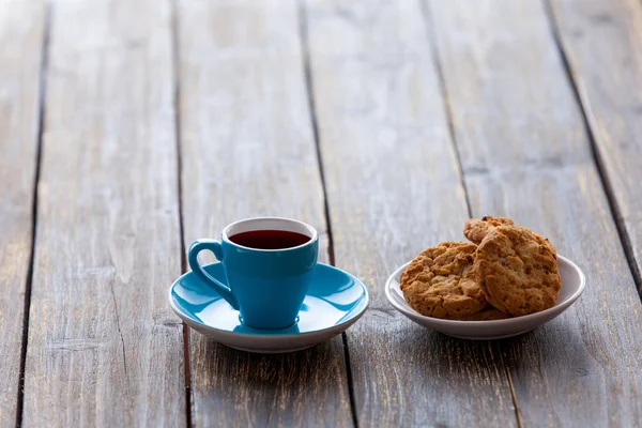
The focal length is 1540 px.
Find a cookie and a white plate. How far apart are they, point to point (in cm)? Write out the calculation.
Cookie: at (443, 281), depth ≈ 97.8 cm
White plate: at (497, 325), depth ≈ 95.5 cm
Difference across the image ≈ 4.1 cm
Depth difference = 97.8 - 95.5 = 2.3 cm
Straight-line distance = sqrt(difference across the image^2 + depth difference^2) = sqrt(4.1^2 + 2.3^2) = 4.7 cm
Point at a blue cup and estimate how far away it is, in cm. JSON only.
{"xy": [261, 272], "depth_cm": 95.5}
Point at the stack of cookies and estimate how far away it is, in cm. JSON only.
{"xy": [485, 273], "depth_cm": 94.5}
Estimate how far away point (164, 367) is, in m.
0.976
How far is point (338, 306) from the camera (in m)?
1.004
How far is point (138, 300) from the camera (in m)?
1.075
